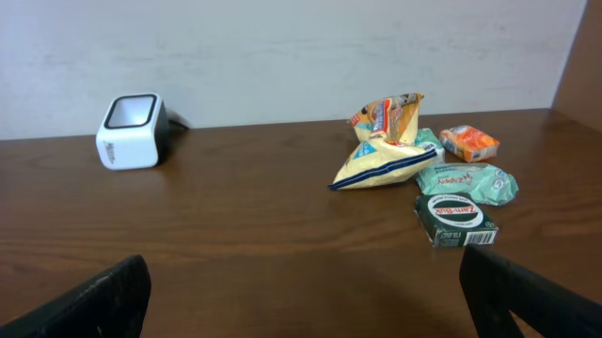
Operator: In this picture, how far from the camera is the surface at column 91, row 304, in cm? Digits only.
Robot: 6.9
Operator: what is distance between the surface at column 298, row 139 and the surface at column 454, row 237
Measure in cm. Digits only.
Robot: 31.4
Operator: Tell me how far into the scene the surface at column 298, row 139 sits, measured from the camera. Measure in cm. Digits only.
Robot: 55.1
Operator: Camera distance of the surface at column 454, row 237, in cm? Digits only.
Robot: 30.9
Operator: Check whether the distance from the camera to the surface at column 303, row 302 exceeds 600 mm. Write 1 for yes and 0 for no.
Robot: 0
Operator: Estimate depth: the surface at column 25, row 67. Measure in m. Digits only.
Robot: 0.541
